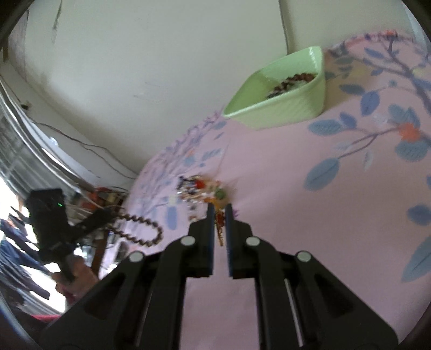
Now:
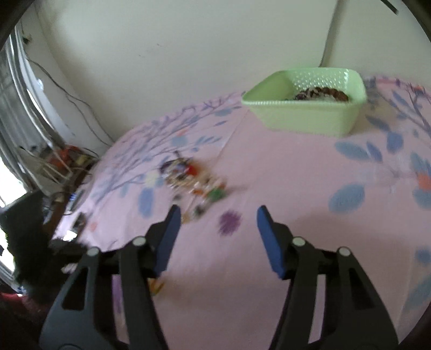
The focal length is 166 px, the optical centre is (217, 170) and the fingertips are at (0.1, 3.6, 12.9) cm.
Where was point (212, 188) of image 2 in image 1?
[216, 194]
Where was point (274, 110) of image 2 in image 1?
[254, 112]
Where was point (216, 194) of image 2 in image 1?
[219, 198]
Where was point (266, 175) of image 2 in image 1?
[256, 173]
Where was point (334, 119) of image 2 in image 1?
[303, 103]
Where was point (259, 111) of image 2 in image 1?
[243, 118]
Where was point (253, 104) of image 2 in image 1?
[235, 114]
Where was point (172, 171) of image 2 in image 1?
[186, 188]
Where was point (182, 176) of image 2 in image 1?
[194, 190]
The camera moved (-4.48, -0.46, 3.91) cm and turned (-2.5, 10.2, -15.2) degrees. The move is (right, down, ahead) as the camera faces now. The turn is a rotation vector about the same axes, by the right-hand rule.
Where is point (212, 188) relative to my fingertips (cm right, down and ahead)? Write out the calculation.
In image 1: (216, 194)
Lens distortion: small
With the camera's turn undone = (216, 194) rotated by (2.5, -10.2, 15.2) degrees = (181, 182)
Disparity in x = 181 − 212 = -31 px
Pixels from centre = 181 − 217 = -36 px
Depth = (focal length × move right − pixels from centre × move ahead) ÷ disparity = (166 × (-4.48) − (-36) × 3.91) ÷ (-31) = (-743.68 − (-140.76)) ÷ (-31) = -602.92 ÷ (-31) = 19.4 cm
Right of the camera = (x − centre x) × depth ÷ focal length = (212 − 217) × 19.4 ÷ 166 = -0.6 cm
Down from the camera = (y − centre y) × depth ÷ focal length = (188 − 170) × 19.4 ÷ 166 = 2.1 cm
From the fingertips = (right, down, depth) − fingertips = (-0.6, 2.1, 19.4) − (0.1, 3.6, 12.9) = (-0.7, -1.5, 6.5) cm
If I closed now, would that point be between the fingertips? no
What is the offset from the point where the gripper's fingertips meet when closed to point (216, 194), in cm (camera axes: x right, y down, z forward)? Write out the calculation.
In image 1: (219, 198)
Lens distortion: small
With the camera's turn undone = (219, 198) rotated by (2.5, -10.2, 15.2) degrees = (183, 187)
Disparity in x = 183 − 216 = -33 px
Pixels from centre = 183 − 217 = -34 px
Depth = (focal length × move right − pixels from centre × move ahead) ÷ disparity = (166 × (-4.48) − (-34) × 3.91) ÷ (-33) = (-743.68 − (-132.94)) ÷ (-33) = -610.74 ÷ (-33) = 18.5 cm
Right of the camera = (x − centre x) × depth ÷ focal length = (216 − 217) × 18.5 ÷ 166 = -0.1 cm
Down from the camera = (y − centre y) × depth ÷ focal length = (194 − 170) × 18.5 ÷ 166 = 2.7 cm
From the fingertips = (right, down, depth) − fingertips = (-0.1, 2.7, 18.5) − (0.1, 3.6, 12.9) = (-0.2, -0.9, 5.6) cm
If I closed now, would that point be between the fingertips? no
